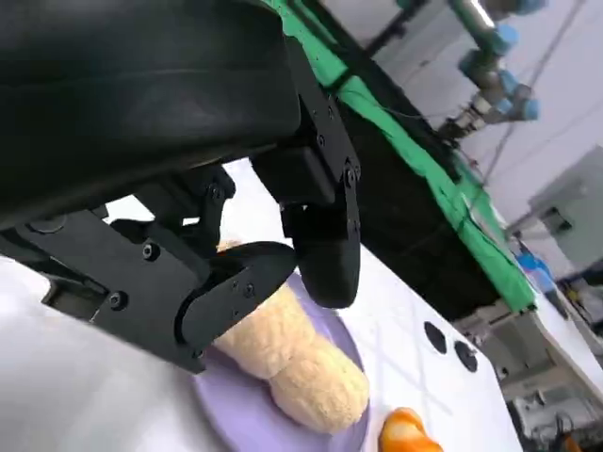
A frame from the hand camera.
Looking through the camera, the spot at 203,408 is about 0.262 m away.
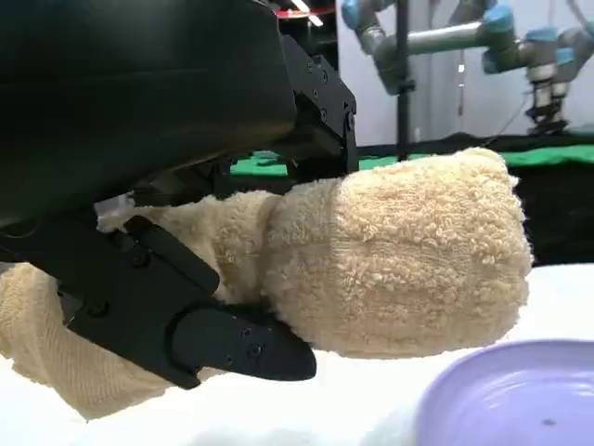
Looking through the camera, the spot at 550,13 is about 1.434 m away.
